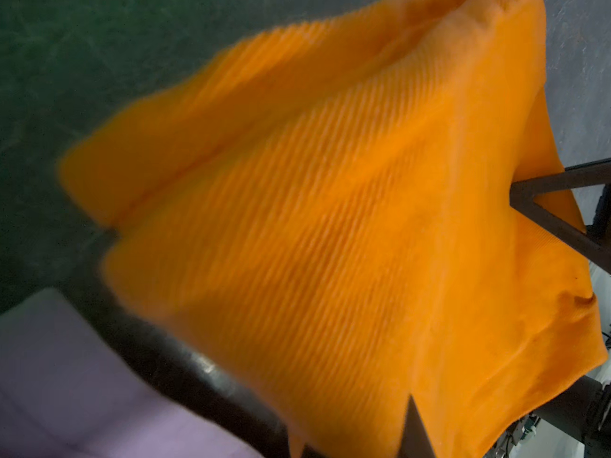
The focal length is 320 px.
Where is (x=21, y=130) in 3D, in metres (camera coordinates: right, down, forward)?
(-0.077, -0.025, 0.101)

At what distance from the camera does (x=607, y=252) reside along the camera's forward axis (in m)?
0.130

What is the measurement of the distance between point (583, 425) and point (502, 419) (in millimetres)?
99

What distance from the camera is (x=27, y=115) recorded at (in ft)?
0.332

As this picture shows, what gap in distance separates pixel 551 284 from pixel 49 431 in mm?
259

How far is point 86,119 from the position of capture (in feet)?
0.351

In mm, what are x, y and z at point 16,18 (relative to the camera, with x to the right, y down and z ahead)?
(-74, -52, 97)

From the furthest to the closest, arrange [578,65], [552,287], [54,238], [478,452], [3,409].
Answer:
1. [578,65]
2. [478,452]
3. [552,287]
4. [54,238]
5. [3,409]

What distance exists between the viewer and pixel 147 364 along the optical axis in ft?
0.418

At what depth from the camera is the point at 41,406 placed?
82 mm

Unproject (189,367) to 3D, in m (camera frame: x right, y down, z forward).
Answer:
(-0.045, 0.052, 0.135)

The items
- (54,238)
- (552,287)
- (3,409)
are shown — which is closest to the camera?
(3,409)

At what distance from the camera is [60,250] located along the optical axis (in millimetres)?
110

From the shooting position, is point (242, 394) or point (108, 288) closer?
point (108, 288)

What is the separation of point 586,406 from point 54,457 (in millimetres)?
384

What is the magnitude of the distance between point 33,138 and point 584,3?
409 millimetres

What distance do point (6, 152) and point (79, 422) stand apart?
70 mm

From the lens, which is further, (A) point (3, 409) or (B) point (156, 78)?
(B) point (156, 78)

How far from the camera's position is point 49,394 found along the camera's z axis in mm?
83

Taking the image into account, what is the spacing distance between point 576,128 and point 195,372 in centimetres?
40.1

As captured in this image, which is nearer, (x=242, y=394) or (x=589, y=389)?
(x=242, y=394)

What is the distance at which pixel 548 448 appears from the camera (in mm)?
428

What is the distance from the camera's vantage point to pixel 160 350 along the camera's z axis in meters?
0.129
